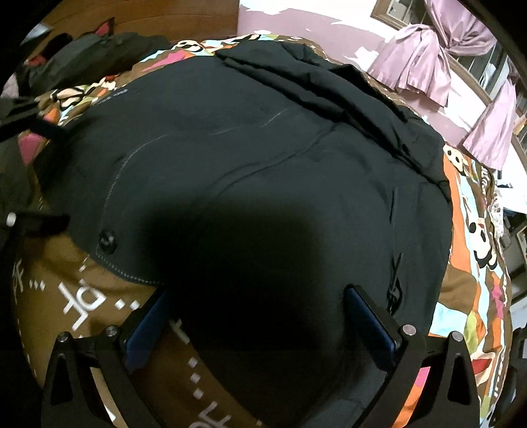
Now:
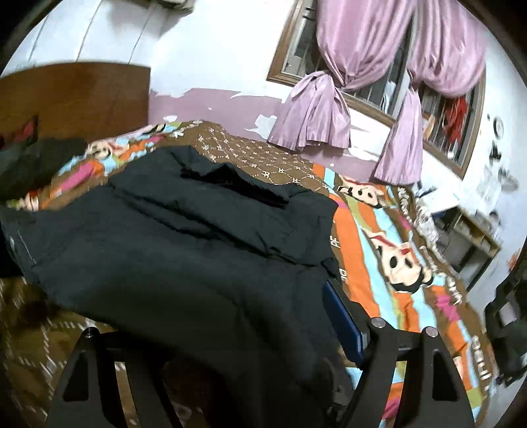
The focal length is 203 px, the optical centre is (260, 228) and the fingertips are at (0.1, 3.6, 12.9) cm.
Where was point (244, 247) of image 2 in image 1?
[375, 137]
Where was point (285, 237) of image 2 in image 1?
[411, 143]
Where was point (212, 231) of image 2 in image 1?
[346, 112]
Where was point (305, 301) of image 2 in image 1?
[427, 208]
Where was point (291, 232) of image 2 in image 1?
[415, 142]
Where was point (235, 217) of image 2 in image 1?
[370, 105]
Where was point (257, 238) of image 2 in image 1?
[392, 130]
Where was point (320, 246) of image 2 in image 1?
[437, 167]
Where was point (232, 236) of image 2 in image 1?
[369, 121]
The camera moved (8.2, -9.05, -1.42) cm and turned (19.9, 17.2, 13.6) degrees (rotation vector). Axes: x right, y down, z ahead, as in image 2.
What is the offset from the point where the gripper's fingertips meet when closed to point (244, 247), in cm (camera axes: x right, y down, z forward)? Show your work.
In image 1: (375, 137)
Lens distortion: too large to triangulate
Estimated depth ≈ 30.6 cm
Right of the camera = (x − centre x) × depth / focal length = (244 − 260) × 30.6 / 203 = -2.4 cm
Down from the camera = (y − centre y) × depth / focal length = (247 − 228) × 30.6 / 203 = 2.9 cm
From the fingertips = (right, down, depth) − fingertips = (-2.4, 2.9, 30.6) − (0.1, 3.6, 12.9) = (-2.5, -0.7, 17.7) cm
If I closed now, would that point be between the fingertips? no
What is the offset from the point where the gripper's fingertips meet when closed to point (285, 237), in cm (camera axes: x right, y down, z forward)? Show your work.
In image 1: (411, 143)
Lens distortion: too large to triangulate
Estimated depth ≈ 32.2 cm
Right of the camera = (x − centre x) × depth / focal length = (285 − 260) × 32.2 / 203 = 4.0 cm
Down from the camera = (y − centre y) × depth / focal length = (237 − 228) × 32.2 / 203 = 1.4 cm
From the fingertips = (right, down, depth) − fingertips = (4.0, 1.4, 32.2) − (0.1, 3.6, 12.9) = (3.9, -2.2, 19.3) cm
If I closed now, would that point be between the fingertips? no
